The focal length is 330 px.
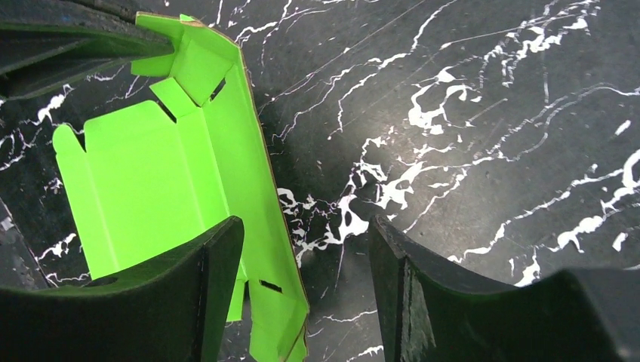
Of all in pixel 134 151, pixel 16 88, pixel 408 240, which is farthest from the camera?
pixel 134 151

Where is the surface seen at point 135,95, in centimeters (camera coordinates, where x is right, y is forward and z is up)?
(-13.8, 24.2, 6.6)

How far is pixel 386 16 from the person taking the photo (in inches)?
8.30

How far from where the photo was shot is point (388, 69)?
0.213 metres

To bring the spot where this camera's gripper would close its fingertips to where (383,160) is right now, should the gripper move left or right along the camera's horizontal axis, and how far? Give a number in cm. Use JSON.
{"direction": "right", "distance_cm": 4.9}

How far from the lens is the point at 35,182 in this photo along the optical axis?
0.855 ft

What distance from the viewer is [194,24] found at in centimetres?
15.1

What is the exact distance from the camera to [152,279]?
0.075m

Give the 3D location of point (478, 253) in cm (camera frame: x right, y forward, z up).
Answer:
(10.3, 21.1, -4.5)

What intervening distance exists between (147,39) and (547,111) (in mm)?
227

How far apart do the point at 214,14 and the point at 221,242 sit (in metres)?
0.186

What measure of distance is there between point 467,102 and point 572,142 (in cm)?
6.7

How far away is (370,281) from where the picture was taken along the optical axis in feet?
0.733

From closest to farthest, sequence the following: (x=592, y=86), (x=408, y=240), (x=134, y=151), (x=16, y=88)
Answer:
(x=408, y=240) < (x=16, y=88) < (x=592, y=86) < (x=134, y=151)

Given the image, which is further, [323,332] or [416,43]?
[323,332]

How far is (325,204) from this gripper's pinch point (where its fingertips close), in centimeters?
7.7

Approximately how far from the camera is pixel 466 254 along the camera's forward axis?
213 mm

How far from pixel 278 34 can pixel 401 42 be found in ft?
0.271

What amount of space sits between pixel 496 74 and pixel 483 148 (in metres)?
0.047

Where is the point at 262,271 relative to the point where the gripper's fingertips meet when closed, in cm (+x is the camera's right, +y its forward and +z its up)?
(-2.8, 5.1, -3.6)

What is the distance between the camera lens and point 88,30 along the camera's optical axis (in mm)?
133

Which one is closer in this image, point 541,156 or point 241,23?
point 541,156

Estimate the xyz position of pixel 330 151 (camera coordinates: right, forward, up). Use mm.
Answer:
(7, 222, 22)

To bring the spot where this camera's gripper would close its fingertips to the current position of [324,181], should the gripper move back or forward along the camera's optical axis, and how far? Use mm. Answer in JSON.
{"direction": "forward", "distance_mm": 75}

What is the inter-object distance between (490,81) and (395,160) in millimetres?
76

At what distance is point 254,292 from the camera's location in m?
0.222
